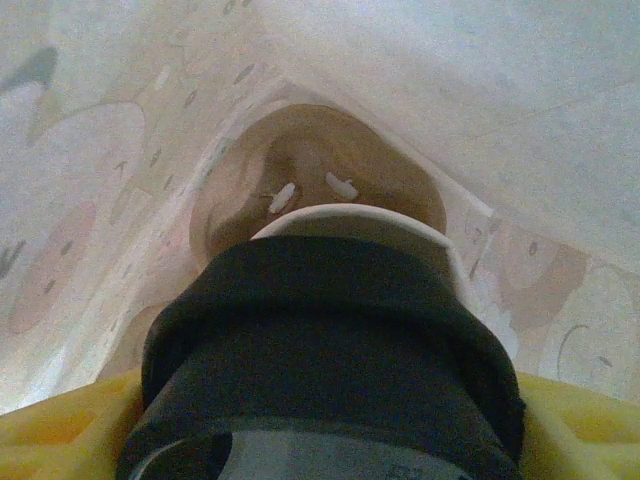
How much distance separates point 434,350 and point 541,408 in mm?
22

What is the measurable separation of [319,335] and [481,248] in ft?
0.632

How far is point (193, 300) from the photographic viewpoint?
0.070 metres

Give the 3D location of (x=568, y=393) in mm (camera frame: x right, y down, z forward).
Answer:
(48, 29, 75)

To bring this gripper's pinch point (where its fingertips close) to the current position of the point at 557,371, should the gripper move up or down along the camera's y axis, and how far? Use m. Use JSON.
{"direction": "down", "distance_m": 0.047}

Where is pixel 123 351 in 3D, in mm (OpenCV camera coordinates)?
(-119, 68, 242)

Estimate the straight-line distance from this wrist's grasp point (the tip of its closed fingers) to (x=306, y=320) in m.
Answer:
0.035

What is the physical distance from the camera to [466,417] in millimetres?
57

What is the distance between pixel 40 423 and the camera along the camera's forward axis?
0.226 ft

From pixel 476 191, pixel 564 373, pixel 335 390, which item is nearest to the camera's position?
pixel 335 390

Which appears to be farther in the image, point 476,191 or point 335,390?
point 476,191

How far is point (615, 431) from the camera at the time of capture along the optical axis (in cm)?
6.7

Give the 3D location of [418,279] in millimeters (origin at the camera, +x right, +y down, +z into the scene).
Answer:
(20, 7, 77)

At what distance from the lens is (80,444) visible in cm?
6.2

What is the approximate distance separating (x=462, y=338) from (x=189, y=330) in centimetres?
4.9

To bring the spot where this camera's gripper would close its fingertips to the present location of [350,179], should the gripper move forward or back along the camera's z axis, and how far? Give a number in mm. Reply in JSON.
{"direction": "forward", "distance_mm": 129}

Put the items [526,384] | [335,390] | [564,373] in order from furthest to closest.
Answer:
1. [564,373]
2. [526,384]
3. [335,390]

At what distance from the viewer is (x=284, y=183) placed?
220 millimetres

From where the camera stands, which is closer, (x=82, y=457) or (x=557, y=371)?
(x=82, y=457)

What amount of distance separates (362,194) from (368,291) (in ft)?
0.521

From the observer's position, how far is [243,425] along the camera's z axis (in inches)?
2.14

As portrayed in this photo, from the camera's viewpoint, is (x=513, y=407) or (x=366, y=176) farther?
(x=366, y=176)

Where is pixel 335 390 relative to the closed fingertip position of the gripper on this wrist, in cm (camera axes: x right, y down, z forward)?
(0.1, -1.4, -3.8)

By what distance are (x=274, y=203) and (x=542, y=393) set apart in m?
0.169

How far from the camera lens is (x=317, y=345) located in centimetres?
6.1

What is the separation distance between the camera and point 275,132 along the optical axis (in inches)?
8.34
